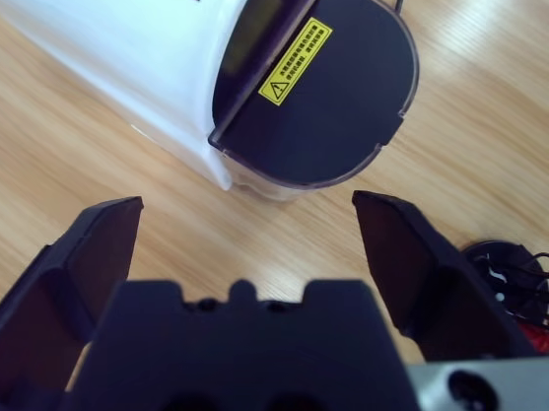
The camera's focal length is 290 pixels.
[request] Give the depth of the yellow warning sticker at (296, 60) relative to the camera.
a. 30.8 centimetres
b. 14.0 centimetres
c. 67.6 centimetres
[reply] b
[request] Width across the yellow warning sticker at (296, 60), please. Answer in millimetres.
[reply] 12 millimetres
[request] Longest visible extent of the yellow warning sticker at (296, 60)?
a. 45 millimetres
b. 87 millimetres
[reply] a
